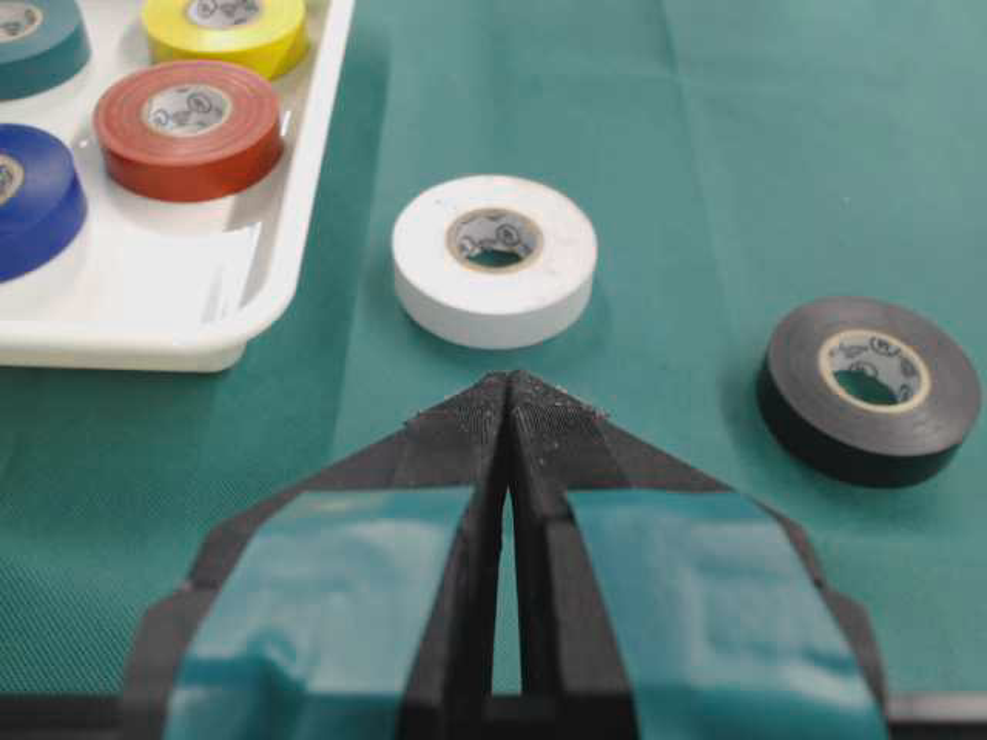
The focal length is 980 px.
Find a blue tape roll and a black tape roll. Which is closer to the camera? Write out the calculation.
Blue tape roll: pixel (42, 201), depth ≈ 32.7 cm
Black tape roll: pixel (869, 440), depth ≈ 28.1 cm
Compare the depths: 28.1 < 32.7
Closer: black tape roll
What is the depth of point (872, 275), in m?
0.35
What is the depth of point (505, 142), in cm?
39.0
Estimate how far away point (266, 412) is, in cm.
30.2
